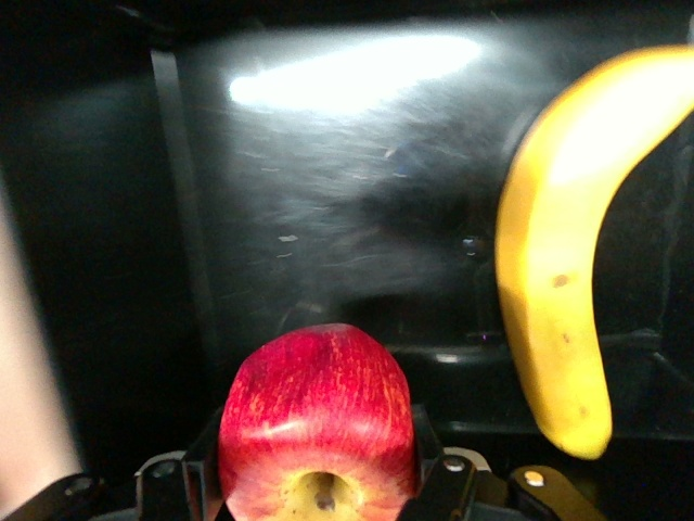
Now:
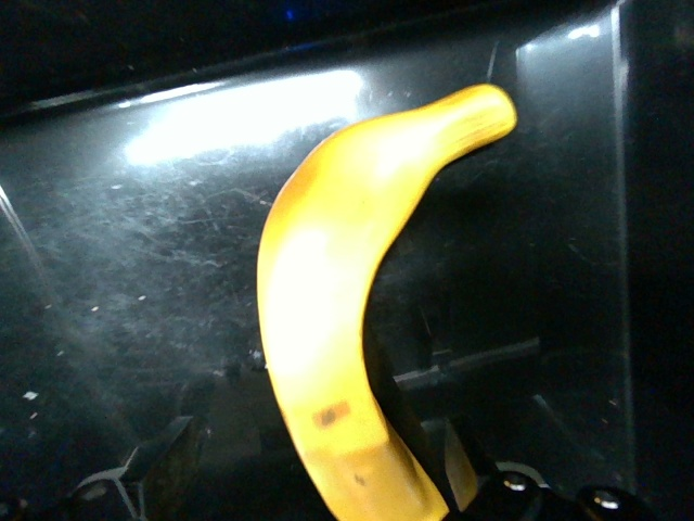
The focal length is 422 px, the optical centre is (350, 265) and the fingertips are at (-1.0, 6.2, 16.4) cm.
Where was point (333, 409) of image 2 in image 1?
[566, 277]
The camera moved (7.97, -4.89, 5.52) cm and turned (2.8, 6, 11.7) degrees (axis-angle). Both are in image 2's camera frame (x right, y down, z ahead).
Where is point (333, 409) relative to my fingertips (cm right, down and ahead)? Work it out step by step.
Same point in image 1: (566, 277)
Lens distortion: small
Without the rotation = (566, 277) rotated by (-2.8, -6, -11.7) degrees = (513, 259)
Disparity in x = 513 - 333 = 180 px
Pixels from centre = 513 - 350 = 163 px
Depth = (focal length × move right - pixels from centre × move ahead) / disparity = (422 × 7.97 - 163 × 5.52) / 180 = (3363.34 - 899.76) / 180 = 2463.58 / 180 = 13.7 cm
Right of the camera = (x - centre x) × depth / focal length = (333 - 350) × 13.7 / 422 = -0.6 cm
Down from the camera = (y - centre y) × depth / focal length = (409 - 265) × 13.7 / 422 = 4.7 cm
From the fingertips = (right, down, depth) - fingertips = (-0.6, 4.7, 13.7) - (-1.0, 6.2, 16.4) = (0.4, -1.5, -2.7) cm
If I closed now, would that point be between the fingertips? maybe
